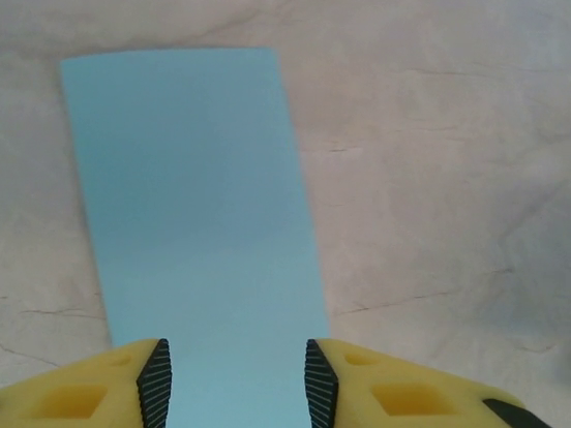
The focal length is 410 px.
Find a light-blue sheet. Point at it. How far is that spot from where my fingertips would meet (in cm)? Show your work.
Where the fingertips would meet: pixel (237, 359), depth ≈ 9.3 cm
Light-blue sheet: pixel (202, 230), depth ≈ 18.3 cm
Ahead = object depth - fingertip depth = 18.3 - 9.3 = 9.0 cm
Right of the fingertips ≈ -1.5 cm
Down from the fingertips ≈ -2.4 cm
Total distance = sqrt(ahead^2 + right^2 + down^2) = sqrt(9.0^2 + (-1.5)^2 + (-2.4)^2) = 9.4 cm
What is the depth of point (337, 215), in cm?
20.1
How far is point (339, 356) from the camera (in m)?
0.078
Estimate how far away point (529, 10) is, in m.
0.238
